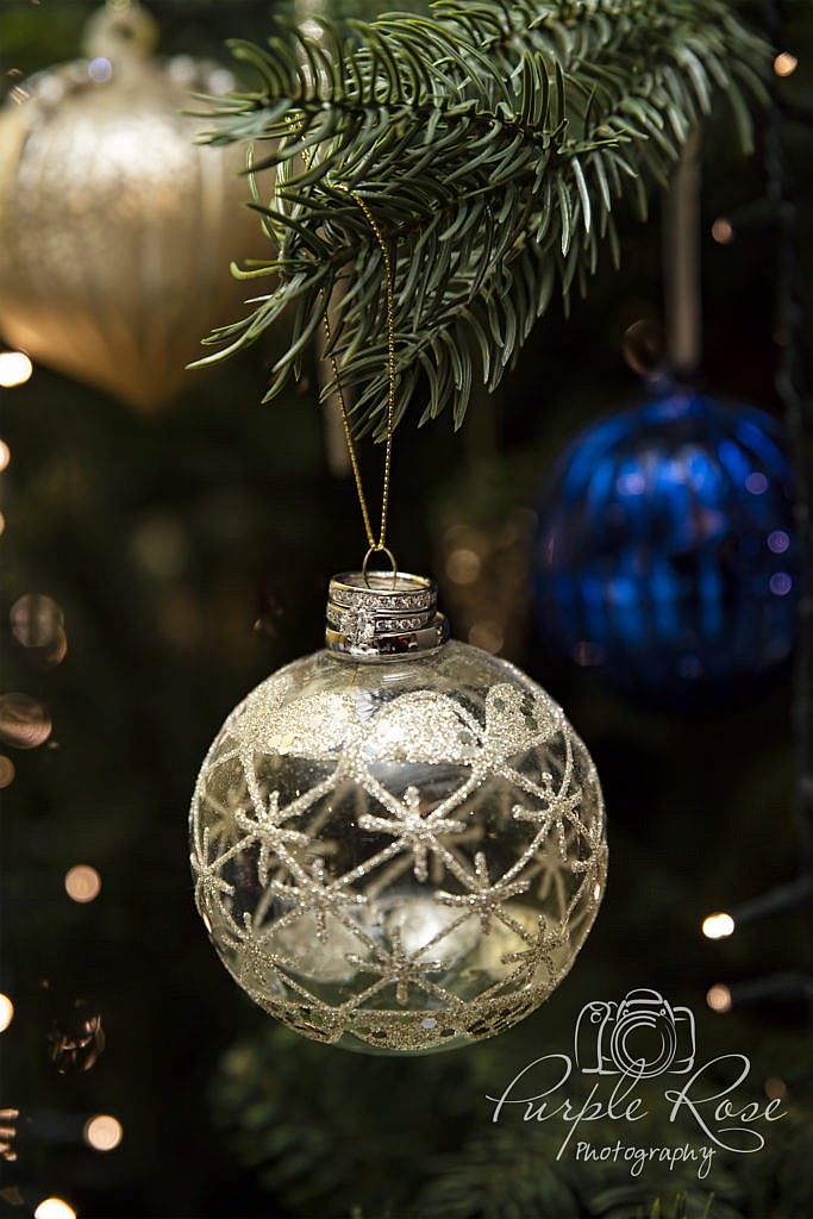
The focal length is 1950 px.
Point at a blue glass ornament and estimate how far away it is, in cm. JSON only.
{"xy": [671, 549], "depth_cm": 44.8}
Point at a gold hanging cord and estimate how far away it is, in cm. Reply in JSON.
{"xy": [389, 401], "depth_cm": 33.3}
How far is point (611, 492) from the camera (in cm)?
45.3
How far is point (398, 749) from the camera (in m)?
0.323
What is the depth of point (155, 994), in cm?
60.2
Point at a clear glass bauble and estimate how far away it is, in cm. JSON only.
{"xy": [399, 846], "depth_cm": 32.0}
